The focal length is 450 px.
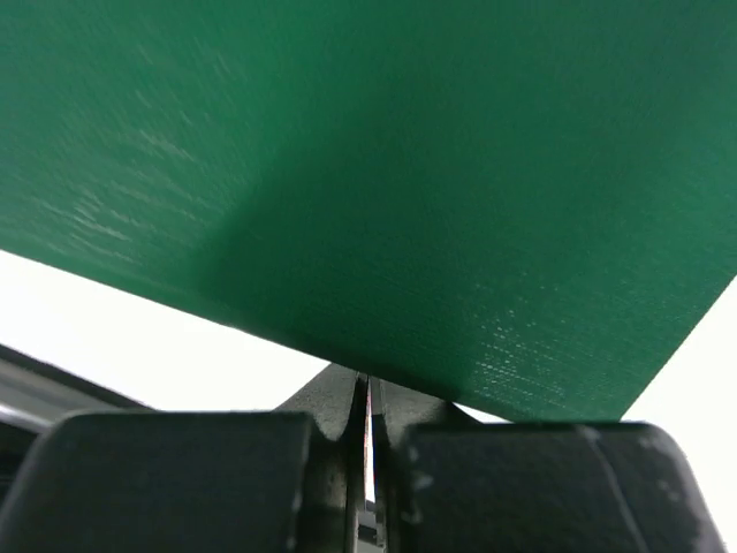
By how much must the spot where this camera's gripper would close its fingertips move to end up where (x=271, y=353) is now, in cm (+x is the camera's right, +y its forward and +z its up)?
(-4.0, 3.4, -1.2)

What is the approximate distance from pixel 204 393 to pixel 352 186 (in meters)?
0.157

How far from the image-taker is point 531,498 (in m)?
0.031

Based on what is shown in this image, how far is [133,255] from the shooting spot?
0.076 meters

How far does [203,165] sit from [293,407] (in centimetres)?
4.5

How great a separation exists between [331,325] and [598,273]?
0.049m

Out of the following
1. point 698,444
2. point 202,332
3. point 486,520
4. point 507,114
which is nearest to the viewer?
point 486,520

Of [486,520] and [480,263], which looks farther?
[480,263]

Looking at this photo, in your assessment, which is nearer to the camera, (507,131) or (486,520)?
(486,520)

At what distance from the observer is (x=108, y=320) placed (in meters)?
0.170

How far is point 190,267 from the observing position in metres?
0.077

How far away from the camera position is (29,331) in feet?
0.563

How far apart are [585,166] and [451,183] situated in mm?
22

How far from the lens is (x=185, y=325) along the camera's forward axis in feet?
0.567

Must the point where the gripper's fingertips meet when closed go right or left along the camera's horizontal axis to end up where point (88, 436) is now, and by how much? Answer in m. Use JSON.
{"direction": "left", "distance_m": 0.020}

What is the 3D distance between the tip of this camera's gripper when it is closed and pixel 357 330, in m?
0.068

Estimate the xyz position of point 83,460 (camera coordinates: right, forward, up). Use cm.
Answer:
(-2.2, 3.3, -1.3)

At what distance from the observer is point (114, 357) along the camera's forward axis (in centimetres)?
18.2

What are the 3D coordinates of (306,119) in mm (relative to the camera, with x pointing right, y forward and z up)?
(-10, 69, 24)

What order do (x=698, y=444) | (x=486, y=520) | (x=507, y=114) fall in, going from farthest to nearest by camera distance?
(x=698, y=444)
(x=507, y=114)
(x=486, y=520)

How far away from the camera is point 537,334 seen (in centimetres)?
8.4

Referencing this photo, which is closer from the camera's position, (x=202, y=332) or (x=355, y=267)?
(x=355, y=267)

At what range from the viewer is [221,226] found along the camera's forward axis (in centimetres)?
7.5

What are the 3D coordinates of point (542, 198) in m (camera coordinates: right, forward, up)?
(0.028, 0.075, 0.013)

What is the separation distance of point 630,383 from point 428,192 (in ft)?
0.185

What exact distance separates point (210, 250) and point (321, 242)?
0.019 meters

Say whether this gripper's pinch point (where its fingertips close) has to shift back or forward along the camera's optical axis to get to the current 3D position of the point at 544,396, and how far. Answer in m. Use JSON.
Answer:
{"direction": "back", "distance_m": 0.060}
